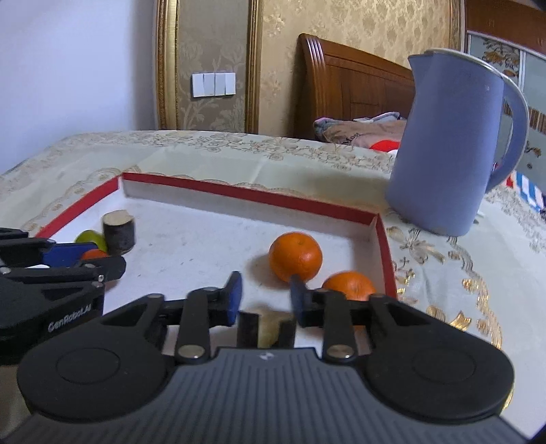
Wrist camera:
If I'm looking through this camera, how far away is the round orange fruit at column 295, row 256?
Options: 36 centimeters | 67 centimeters | 10 centimeters | 19 centimeters
19 centimeters

How far is the surface at column 107, row 265 away from the cloth-covered worktop at column 205, row 153?
Options: 32 centimeters | 183 centimeters | 58 centimeters | 103 centimeters
32 centimeters

How far is the round orange fruit at column 295, row 256 from the surface at column 441, row 151?
Options: 37 centimeters | 22 centimeters
22 centimeters

depth from camera for the cloth-covered worktop at column 205, row 153
Options: 77 centimeters | 44 centimeters | 25 centimeters
44 centimeters

Check if the surface at column 480, row 234 is closer to camera than the surface at column 186, row 321.
Options: Yes | No
No

Check which of the surface at column 157, row 58 and the surface at column 441, row 151 is farther from the camera.
Options: the surface at column 441, row 151 | the surface at column 157, row 58
the surface at column 157, row 58

camera to the surface at column 359, row 209 distance pls
Options: 24 centimeters | 11 centimeters
24 centimeters

Checking: how far is the surface at column 107, row 265 from my camera right now?
Options: 7 centimeters | 15 centimeters
15 centimeters

